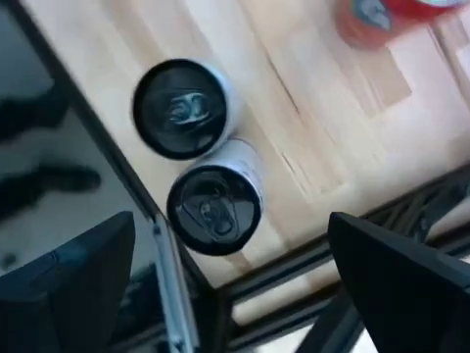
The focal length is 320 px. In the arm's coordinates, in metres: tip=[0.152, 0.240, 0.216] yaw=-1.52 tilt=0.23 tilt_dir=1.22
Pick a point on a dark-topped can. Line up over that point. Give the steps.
Dark-topped can: pixel (213, 208)
Going straight down, the gripper lands at: (257, 176)
Error right in the image ≈ -0.023 m
Error up in the image ≈ -0.018 m
Image right, in the arm's axes = (cos(yaw), sin(yaw)) = (cos(-1.52), sin(-1.52)) = (0.051, -0.999)
Image up, in the arm's axes = (-sin(yaw), cos(yaw)) = (0.999, 0.051)
Move = error right * image right + error up * image up = -0.023 * (0.051, -0.999) + (-0.018) * (0.999, 0.051) = (-0.019, 0.022) m
Target = tip + move = (0.152, 0.240) + (-0.019, 0.022) = (0.133, 0.262) m
Length of the move = sqrt((-0.019)^2 + 0.022^2) = 0.029 m
Lined up already (within 0.02 m)? 0.029 >= 0.02, so no
